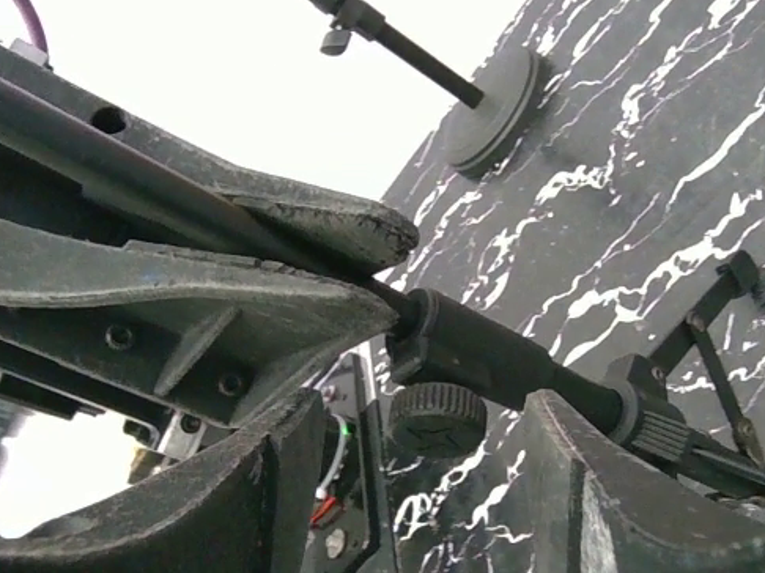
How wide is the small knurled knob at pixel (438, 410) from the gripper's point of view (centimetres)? 2.1 centimetres
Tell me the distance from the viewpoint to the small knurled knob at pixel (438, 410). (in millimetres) 145 millimetres
